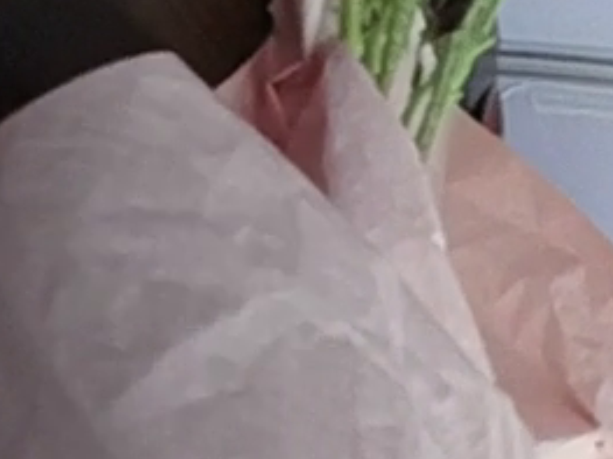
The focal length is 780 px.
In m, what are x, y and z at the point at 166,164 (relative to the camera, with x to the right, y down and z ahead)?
(-0.020, -0.010, 0.115)

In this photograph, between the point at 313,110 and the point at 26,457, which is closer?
the point at 26,457

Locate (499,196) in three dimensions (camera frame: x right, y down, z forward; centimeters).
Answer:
(8.9, -1.6, 35.6)

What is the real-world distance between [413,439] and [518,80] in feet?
2.45

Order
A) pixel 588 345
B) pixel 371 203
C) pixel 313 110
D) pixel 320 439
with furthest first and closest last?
pixel 588 345 > pixel 313 110 > pixel 371 203 > pixel 320 439

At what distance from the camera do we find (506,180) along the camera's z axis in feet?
1.17

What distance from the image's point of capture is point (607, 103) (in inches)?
30.68

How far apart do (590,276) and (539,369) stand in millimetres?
46

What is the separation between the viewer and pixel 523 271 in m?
0.34

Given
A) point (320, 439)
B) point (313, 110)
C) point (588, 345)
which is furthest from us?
point (588, 345)

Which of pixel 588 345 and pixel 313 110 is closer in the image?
pixel 313 110

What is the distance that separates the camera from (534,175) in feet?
1.15

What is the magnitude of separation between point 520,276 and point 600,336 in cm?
4.4

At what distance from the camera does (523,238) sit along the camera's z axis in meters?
0.34

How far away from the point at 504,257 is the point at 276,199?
240mm

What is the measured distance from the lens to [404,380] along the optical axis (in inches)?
4.89

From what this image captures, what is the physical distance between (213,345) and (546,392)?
0.25 m

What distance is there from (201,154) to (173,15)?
3.62 inches

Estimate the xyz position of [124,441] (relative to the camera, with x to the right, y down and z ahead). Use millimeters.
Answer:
(-20, 24, 84)

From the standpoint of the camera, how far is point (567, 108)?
2.614 feet

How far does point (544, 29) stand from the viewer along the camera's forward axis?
2.477 feet

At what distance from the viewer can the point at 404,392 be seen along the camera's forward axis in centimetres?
12.2

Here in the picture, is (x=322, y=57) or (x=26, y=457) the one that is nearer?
(x=26, y=457)
